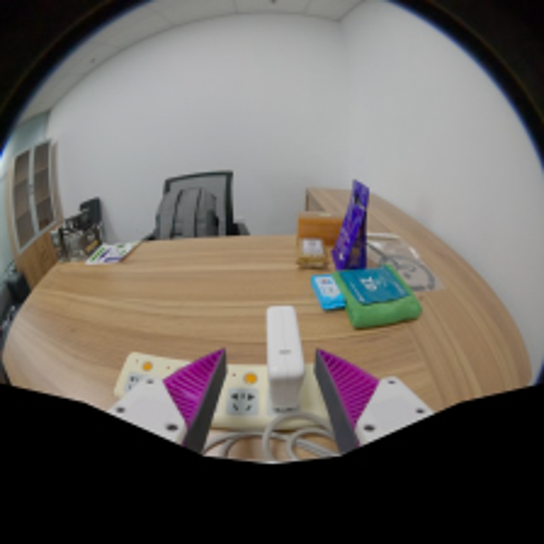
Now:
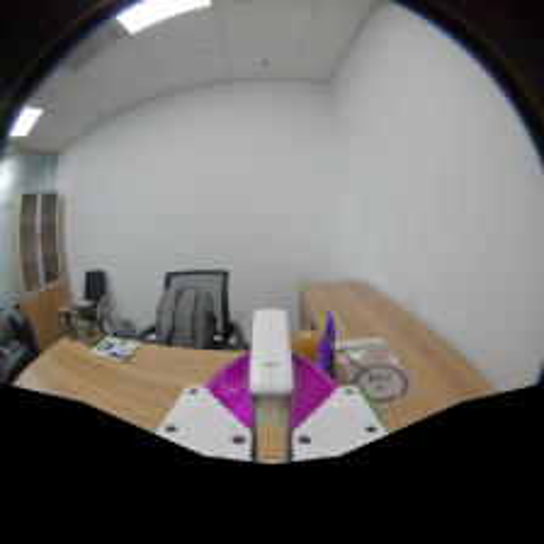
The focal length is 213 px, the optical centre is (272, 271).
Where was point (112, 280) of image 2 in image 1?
[108, 206]
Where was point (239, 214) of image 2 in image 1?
[242, 122]
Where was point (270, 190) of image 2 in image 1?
[276, 100]
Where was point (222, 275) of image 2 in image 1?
[225, 176]
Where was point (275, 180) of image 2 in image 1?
[281, 92]
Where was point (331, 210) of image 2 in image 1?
[338, 123]
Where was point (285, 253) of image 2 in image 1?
[289, 161]
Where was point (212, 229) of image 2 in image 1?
[213, 137]
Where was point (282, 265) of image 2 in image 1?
[286, 173]
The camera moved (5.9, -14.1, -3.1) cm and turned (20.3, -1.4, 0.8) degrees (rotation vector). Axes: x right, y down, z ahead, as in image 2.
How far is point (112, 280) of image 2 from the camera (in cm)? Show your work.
Same point in image 1: (108, 206)
Lens distortion: too large to triangulate
Estimated depth ~ 165.5 cm
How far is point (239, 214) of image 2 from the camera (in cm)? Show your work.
Same point in image 1: (242, 122)
Lens distortion: too large to triangulate
Estimated depth ~ 160.2 cm
